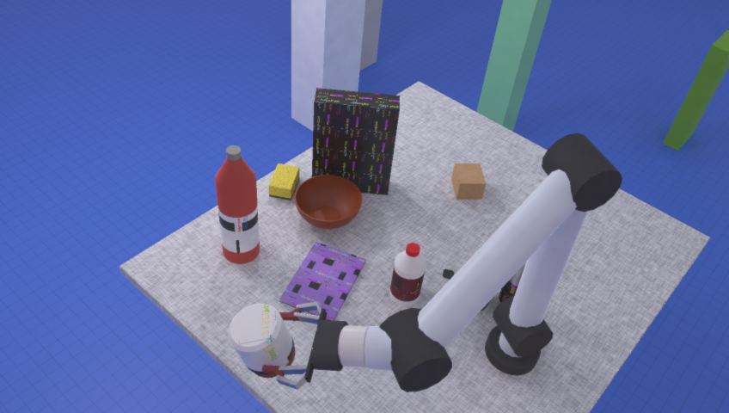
the spot at x=538, y=282 or the bottle at x=237, y=208 farther away: bottle at x=237, y=208
true distance the bottle at x=237, y=208 to the sponge at x=284, y=181 (feet): 1
depth reading for the sponge at x=284, y=181 (feet): 6
nearer item, the box at x=468, y=181 vs the spot at x=562, y=238: spot at x=562, y=238
